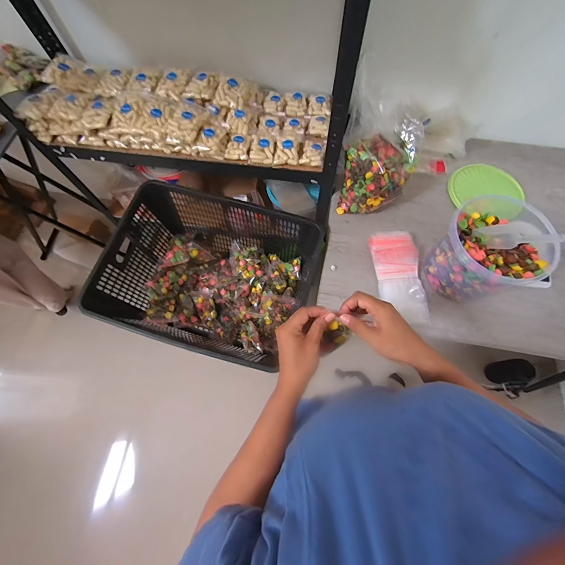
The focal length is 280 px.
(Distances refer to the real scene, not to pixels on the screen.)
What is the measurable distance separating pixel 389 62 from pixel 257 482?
3.281 feet

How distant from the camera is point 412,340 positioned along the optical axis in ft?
1.227

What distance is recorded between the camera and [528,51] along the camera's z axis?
2.752 feet

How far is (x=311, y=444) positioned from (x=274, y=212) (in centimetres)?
64.7

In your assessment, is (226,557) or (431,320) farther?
(431,320)

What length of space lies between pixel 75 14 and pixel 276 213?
0.790 meters

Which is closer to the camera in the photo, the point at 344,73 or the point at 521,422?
the point at 521,422

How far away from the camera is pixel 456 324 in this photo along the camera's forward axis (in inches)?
26.91

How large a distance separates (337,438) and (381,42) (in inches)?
37.19

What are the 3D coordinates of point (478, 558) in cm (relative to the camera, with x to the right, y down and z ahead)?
(11.3, 15.9, 16.1)

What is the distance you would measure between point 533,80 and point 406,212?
63.4 centimetres

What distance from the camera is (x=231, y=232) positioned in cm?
94.0

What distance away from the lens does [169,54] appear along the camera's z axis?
0.881m

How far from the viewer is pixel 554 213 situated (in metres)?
0.822

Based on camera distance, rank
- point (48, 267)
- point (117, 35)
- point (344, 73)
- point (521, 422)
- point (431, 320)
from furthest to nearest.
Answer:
point (48, 267)
point (117, 35)
point (431, 320)
point (344, 73)
point (521, 422)

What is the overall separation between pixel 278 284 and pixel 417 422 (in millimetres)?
681

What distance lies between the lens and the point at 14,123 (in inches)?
29.51

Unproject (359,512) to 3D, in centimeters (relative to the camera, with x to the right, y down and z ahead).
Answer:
(5.4, 16.0, 19.6)

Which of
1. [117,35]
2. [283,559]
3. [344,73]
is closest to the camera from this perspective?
[283,559]

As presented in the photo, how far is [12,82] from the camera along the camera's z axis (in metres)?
0.838

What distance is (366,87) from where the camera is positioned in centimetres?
54.8

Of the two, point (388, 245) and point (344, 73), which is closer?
point (344, 73)

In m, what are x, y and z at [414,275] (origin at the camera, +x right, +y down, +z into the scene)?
(0.338, -0.019, 0.721)
